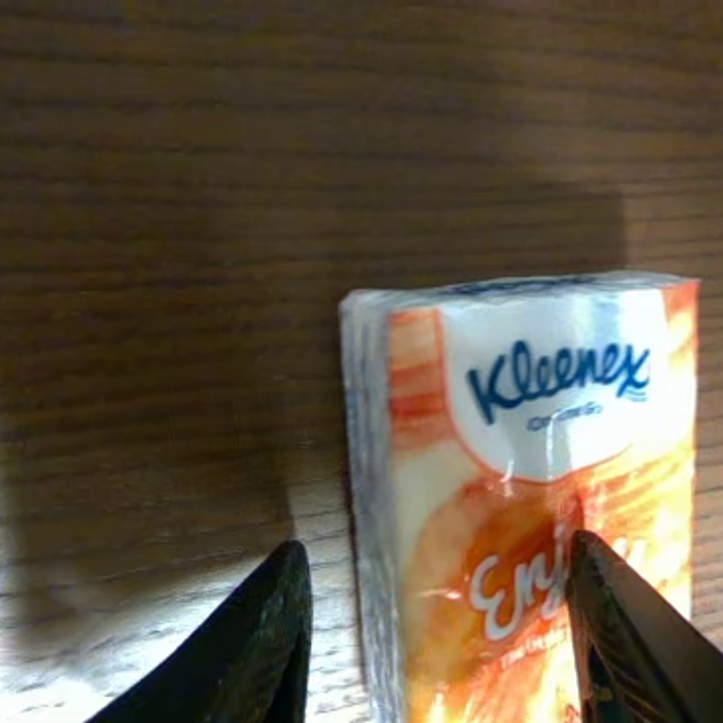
Based on the hand-eye camera, up or down to aim at the big packet? up
State whether the big packet appears left or right of the gripper. right
